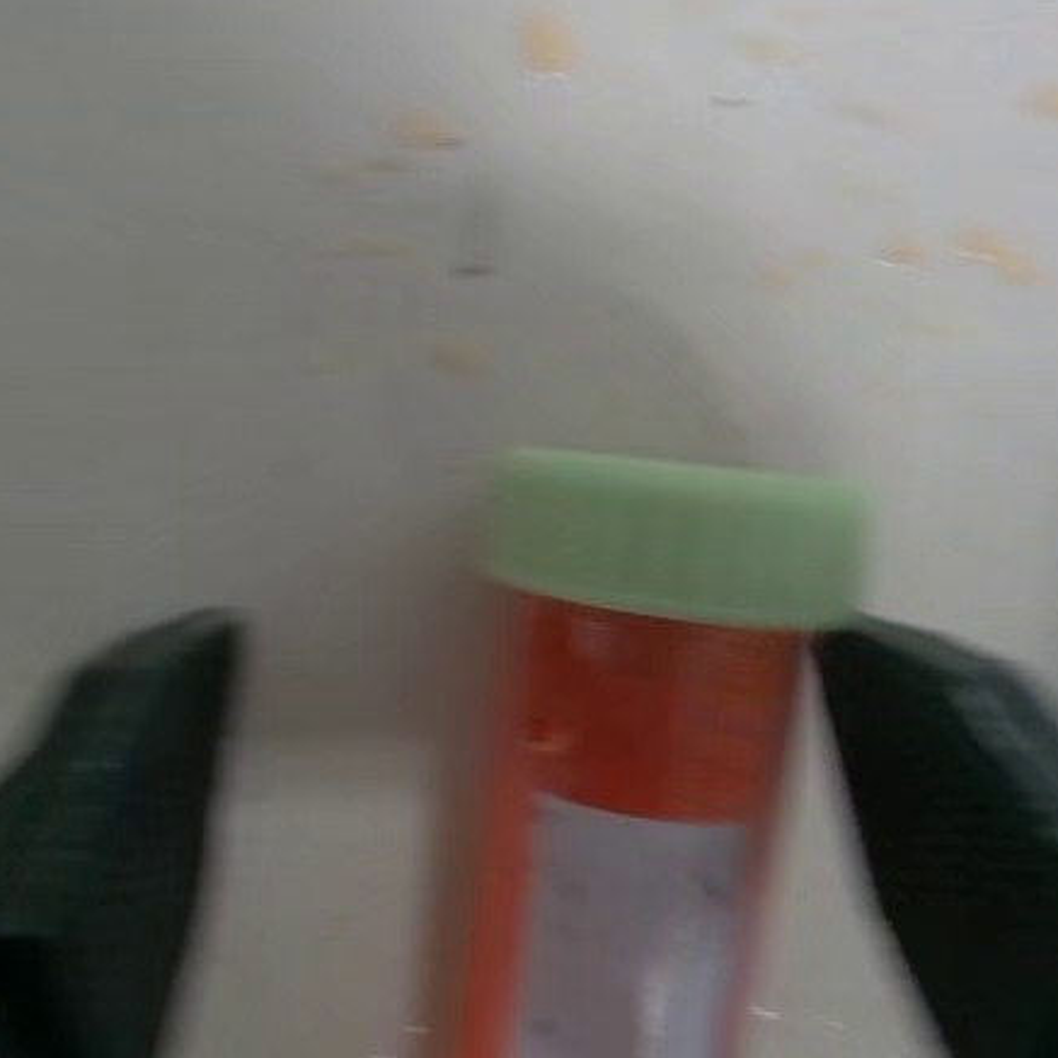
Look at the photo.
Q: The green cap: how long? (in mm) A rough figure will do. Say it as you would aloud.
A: Thirty-eight millimetres
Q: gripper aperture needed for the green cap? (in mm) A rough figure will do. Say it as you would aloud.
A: Fourteen millimetres
